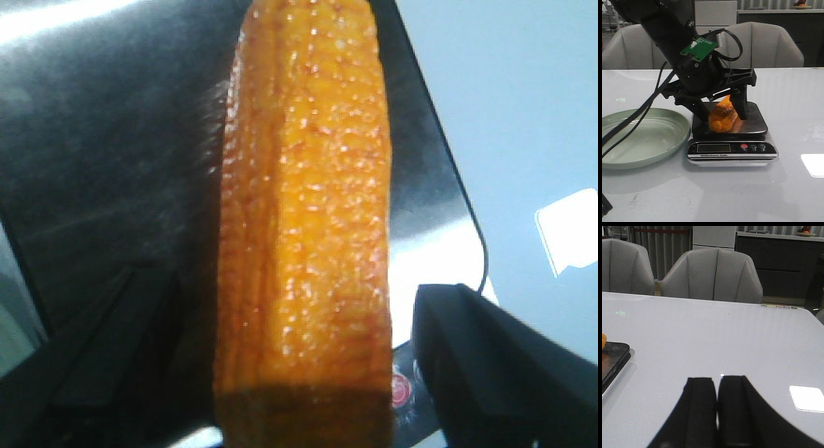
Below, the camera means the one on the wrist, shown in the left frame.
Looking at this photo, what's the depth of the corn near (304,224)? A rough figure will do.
9 cm from the camera.
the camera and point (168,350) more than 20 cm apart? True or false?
false
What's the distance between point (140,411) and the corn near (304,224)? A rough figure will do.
approx 5 cm
